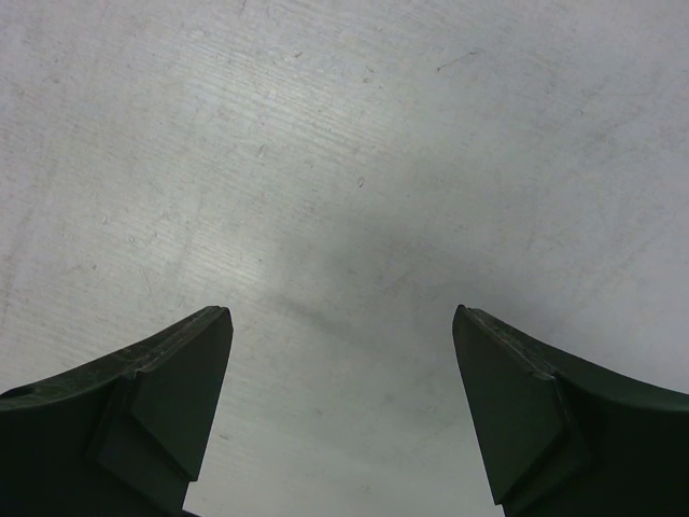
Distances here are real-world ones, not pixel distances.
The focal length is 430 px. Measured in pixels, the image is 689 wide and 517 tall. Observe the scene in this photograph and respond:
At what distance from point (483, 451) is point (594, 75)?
19.1 centimetres

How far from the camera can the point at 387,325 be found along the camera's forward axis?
9.14 inches

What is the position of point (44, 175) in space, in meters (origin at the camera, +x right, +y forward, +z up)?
(-0.159, 0.224, 0.044)

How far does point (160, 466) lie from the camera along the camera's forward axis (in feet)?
0.310

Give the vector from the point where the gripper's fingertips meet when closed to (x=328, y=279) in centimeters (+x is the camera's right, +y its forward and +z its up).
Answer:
(-0.4, 8.0, 0.7)

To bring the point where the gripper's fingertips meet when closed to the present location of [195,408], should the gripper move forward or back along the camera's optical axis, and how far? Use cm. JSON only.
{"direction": "back", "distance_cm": 3.5}

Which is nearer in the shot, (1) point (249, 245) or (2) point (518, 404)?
(2) point (518, 404)

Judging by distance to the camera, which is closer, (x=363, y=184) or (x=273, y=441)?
(x=363, y=184)

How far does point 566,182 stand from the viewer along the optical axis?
0.218m

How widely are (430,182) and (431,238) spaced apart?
29mm

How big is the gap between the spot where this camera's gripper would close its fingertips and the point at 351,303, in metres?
0.082

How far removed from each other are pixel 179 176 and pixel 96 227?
0.055m

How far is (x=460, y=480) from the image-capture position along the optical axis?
0.246 m

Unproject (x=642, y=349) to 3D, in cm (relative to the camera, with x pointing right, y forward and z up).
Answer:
(16.5, 23.1, -5.1)

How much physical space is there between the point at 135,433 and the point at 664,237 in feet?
0.841

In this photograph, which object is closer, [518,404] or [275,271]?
[518,404]

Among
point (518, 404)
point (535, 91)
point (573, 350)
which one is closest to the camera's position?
point (518, 404)

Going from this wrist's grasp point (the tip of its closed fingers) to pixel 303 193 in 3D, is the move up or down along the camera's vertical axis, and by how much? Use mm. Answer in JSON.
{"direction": "up", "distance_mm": 52}

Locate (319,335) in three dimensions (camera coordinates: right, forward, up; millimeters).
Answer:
(-13, 234, -43)

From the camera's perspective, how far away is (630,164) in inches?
8.49

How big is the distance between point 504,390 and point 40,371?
25.7 cm

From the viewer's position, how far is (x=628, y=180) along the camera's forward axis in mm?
217

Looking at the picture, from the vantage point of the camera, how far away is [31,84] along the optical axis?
0.217 m

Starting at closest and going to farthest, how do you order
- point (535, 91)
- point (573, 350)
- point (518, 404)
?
1. point (518, 404)
2. point (535, 91)
3. point (573, 350)

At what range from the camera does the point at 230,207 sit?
224 mm

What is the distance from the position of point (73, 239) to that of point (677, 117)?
1.057ft

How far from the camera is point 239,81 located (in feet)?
0.703
